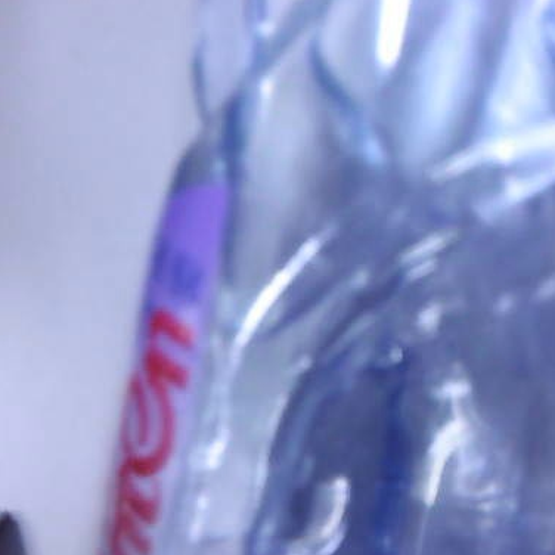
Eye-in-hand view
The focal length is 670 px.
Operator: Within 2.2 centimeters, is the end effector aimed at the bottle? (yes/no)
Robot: no
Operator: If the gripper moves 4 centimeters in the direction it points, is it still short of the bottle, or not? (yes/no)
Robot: no
